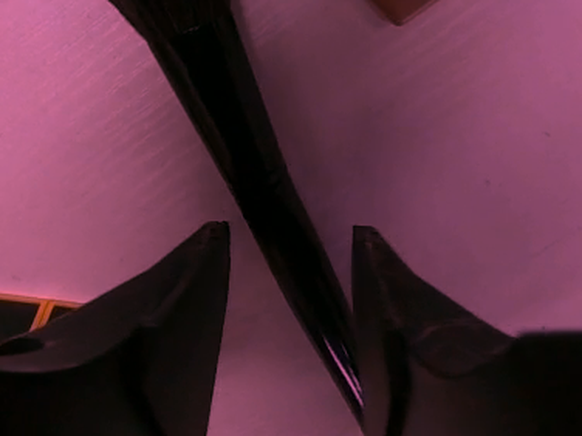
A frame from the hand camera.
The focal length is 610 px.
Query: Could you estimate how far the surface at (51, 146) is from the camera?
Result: roughly 141 mm
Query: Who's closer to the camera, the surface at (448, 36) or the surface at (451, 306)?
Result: the surface at (451, 306)
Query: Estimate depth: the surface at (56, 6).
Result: roughly 125 mm
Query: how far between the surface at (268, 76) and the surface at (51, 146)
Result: roughly 53 mm
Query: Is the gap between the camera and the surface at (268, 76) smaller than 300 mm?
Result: yes
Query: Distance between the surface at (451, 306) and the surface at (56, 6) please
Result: roughly 99 mm
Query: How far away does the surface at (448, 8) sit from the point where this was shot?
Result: roughly 133 mm
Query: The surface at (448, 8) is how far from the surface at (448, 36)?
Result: roughly 6 mm
